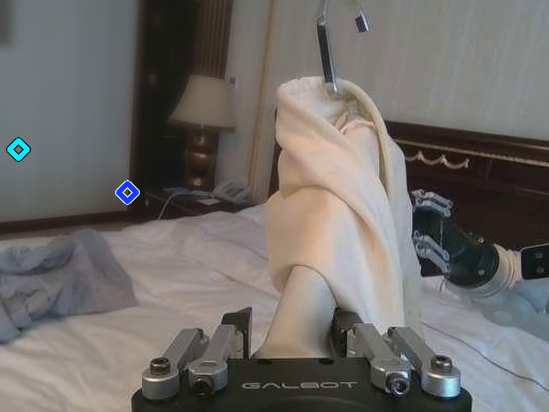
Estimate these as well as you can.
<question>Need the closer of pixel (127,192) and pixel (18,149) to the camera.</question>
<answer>Pixel (18,149)</answer>
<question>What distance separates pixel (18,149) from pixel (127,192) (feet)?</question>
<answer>3 ft</answer>
